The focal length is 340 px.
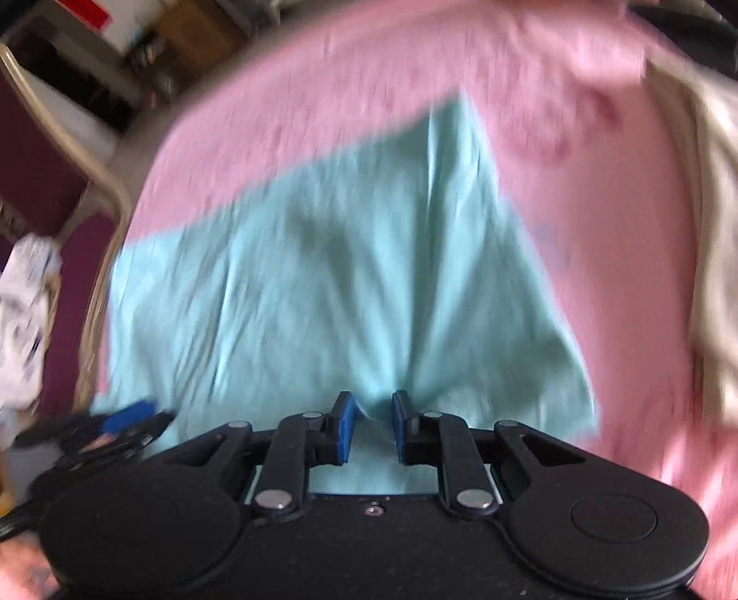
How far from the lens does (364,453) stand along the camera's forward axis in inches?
6.37

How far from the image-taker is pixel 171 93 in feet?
5.68

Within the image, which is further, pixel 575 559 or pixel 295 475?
pixel 295 475

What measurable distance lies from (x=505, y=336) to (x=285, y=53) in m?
0.48

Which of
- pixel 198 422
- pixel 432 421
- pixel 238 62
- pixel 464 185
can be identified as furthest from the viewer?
pixel 238 62

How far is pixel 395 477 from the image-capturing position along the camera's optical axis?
0.15 meters

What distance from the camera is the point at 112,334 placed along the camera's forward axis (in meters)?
0.28

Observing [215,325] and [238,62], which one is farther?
[238,62]

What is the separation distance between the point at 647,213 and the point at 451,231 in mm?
113

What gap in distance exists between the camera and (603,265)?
142mm

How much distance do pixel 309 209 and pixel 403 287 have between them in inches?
3.95

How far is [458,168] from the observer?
17.8 cm

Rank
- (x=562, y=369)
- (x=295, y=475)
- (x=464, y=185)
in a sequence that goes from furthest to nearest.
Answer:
(x=464, y=185), (x=562, y=369), (x=295, y=475)

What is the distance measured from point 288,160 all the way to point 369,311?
0.17m

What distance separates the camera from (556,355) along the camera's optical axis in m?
0.13

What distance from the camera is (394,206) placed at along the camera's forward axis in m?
0.19

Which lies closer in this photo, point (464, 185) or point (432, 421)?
point (432, 421)

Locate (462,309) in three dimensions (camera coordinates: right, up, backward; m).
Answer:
(0.042, 0.004, -0.162)

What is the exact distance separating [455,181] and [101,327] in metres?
0.47

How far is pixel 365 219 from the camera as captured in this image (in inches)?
7.87

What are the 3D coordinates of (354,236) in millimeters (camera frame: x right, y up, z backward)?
(-13, 49, -200)

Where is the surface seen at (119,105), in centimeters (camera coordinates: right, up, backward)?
(-285.8, 237.5, -243.1)

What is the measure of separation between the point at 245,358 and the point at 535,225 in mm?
193
